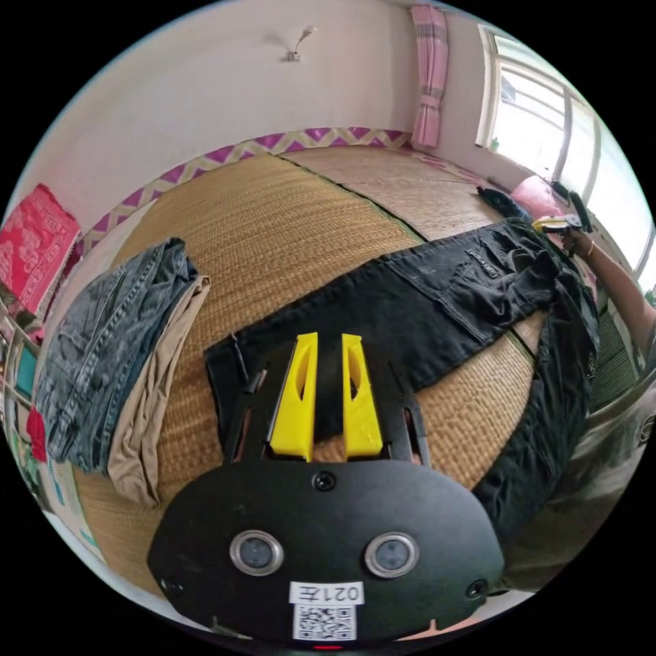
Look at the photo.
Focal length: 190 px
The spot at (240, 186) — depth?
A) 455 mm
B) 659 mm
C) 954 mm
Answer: B) 659 mm
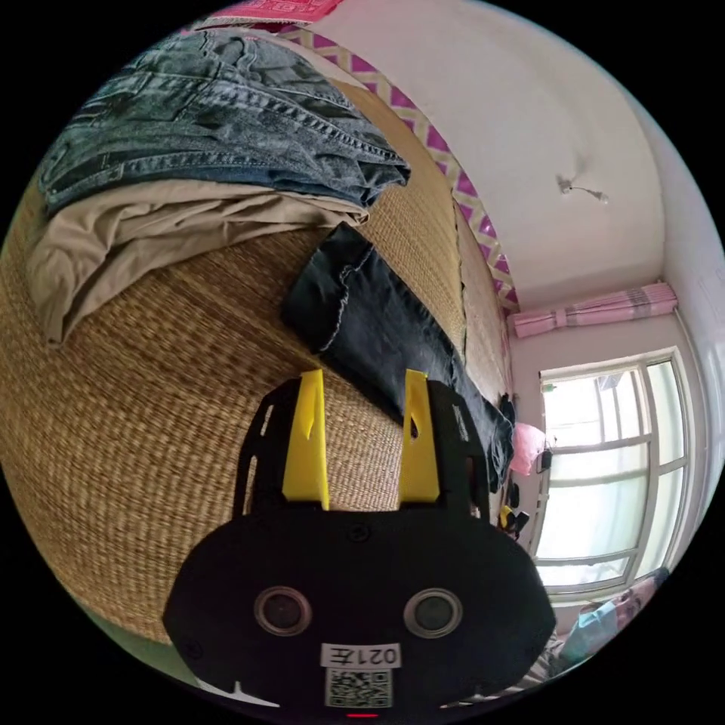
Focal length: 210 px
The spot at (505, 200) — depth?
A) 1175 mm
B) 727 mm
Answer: A) 1175 mm
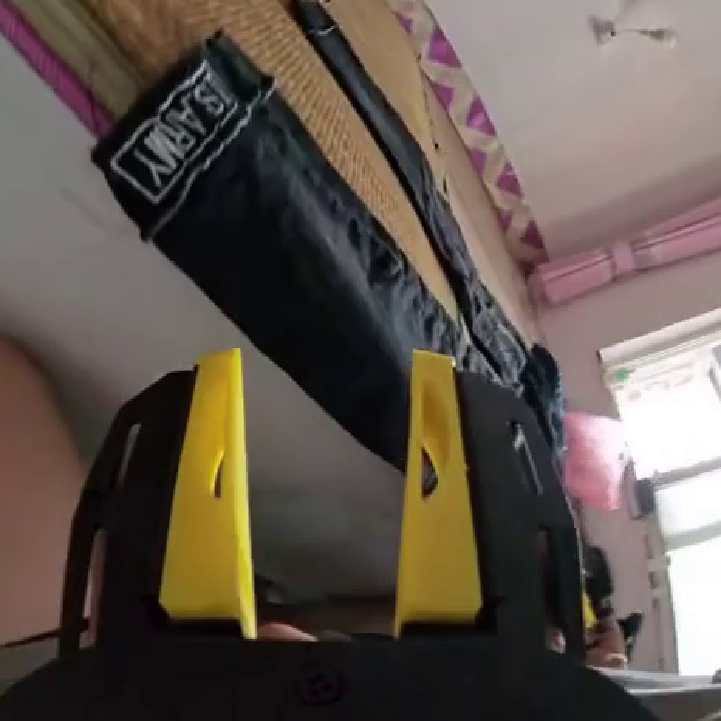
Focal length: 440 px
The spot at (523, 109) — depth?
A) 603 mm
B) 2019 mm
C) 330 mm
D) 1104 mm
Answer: B) 2019 mm
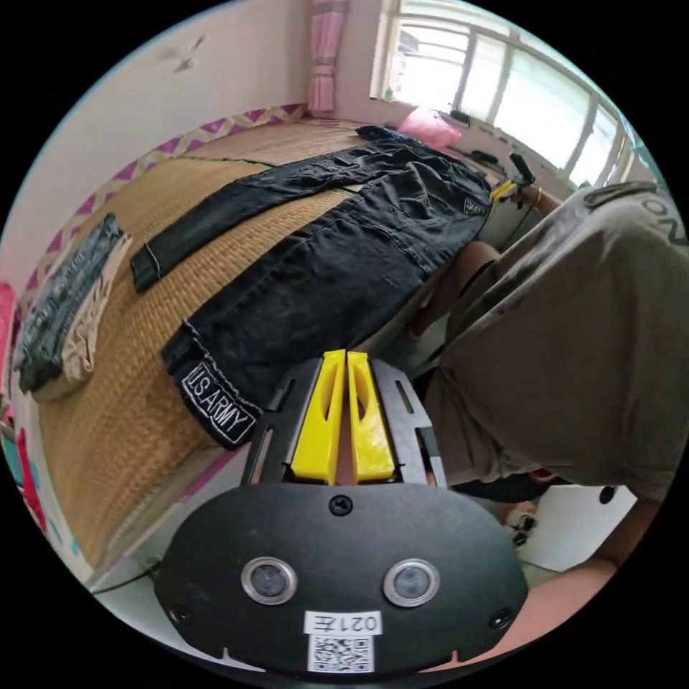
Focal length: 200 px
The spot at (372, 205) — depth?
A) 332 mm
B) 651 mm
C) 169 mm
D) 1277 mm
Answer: A) 332 mm
